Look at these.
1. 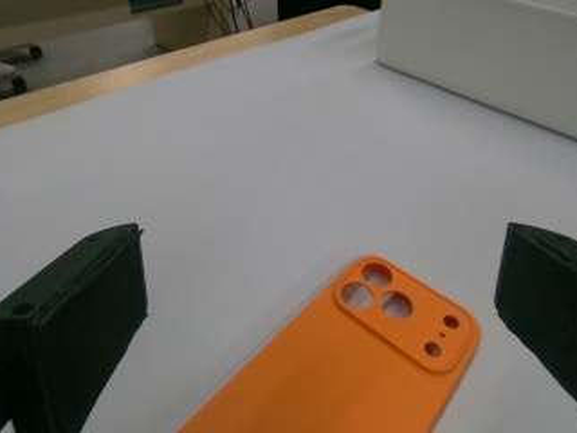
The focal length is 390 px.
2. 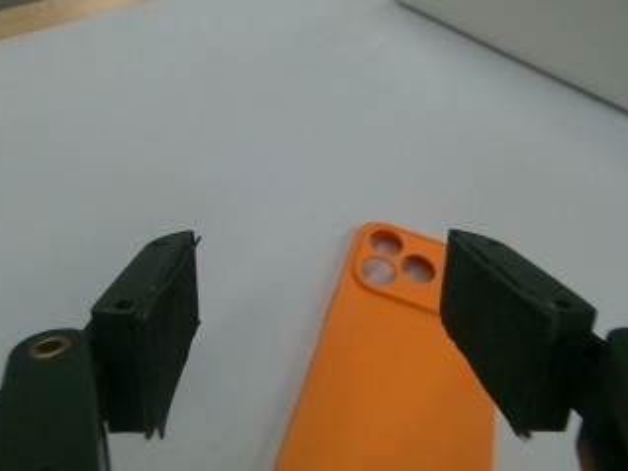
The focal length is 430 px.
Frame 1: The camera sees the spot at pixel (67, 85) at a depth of 0.421 m.
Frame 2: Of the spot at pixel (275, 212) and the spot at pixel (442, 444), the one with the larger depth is the spot at pixel (275, 212).
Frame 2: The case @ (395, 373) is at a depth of 0.181 m.
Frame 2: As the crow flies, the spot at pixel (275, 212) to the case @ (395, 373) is 0.107 m.
